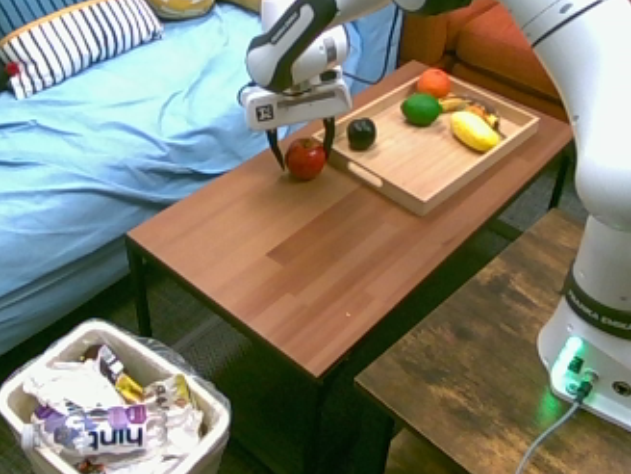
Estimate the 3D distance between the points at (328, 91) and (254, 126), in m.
0.149
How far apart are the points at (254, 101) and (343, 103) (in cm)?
16.5
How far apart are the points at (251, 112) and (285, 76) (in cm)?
21.2
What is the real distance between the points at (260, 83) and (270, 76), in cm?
3.1
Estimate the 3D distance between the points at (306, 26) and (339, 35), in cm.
15.3
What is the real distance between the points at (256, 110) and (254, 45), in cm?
20.2
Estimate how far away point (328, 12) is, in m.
1.083
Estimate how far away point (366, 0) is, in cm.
107.0
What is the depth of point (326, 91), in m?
1.406
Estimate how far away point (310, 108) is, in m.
1.415
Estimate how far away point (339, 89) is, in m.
1.400
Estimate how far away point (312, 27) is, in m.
1.111
